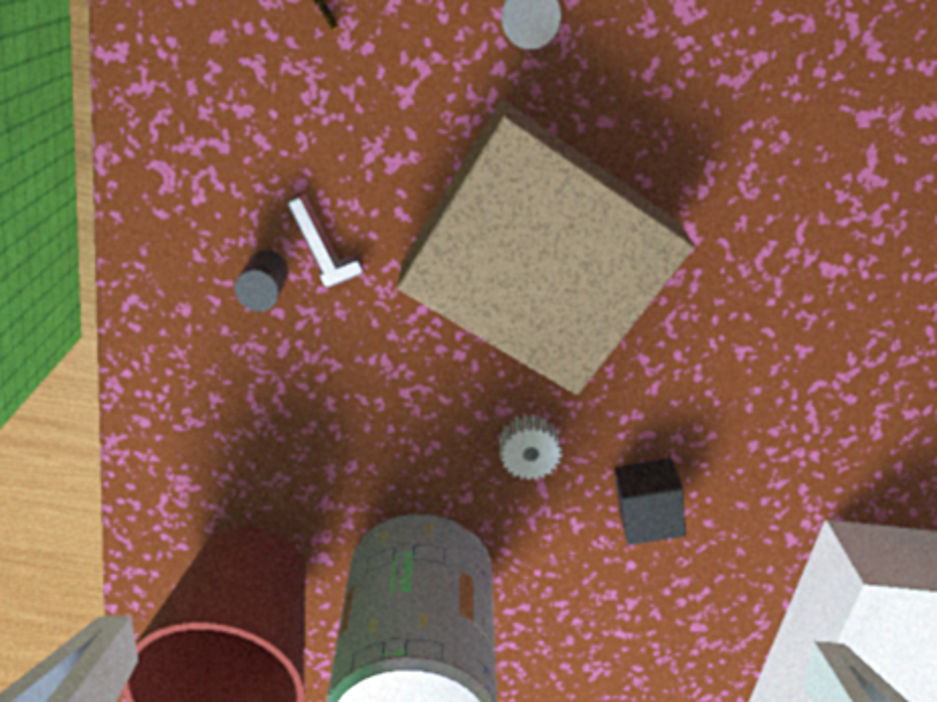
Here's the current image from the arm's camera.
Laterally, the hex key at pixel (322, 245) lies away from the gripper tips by 0.068 metres left.
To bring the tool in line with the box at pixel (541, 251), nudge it right.
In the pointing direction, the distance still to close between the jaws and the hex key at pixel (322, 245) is 0.291 metres.
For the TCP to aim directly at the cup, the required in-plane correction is 0.132 metres left and 0.217 metres down.
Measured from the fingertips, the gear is 0.333 metres away.
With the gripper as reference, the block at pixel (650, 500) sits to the right.
